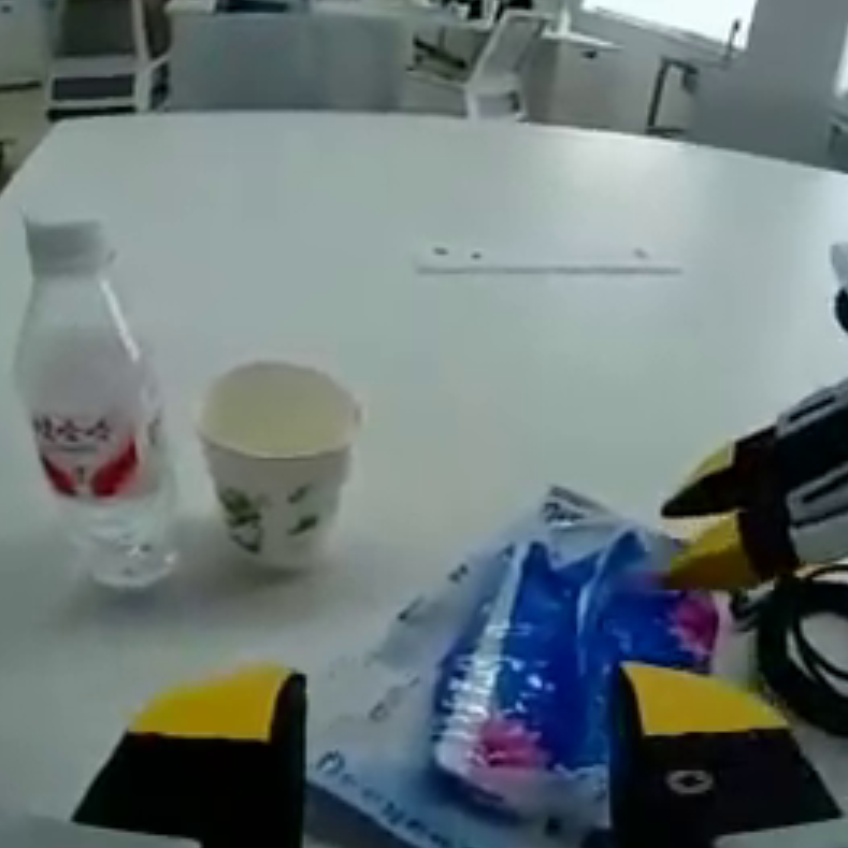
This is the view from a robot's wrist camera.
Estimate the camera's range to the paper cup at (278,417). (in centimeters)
30.7 cm.

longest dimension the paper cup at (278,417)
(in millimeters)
89 mm.

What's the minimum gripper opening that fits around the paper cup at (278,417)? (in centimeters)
6.1 cm.

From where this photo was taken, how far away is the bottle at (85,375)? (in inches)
8.5 in.

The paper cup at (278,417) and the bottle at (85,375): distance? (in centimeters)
10.5 cm.

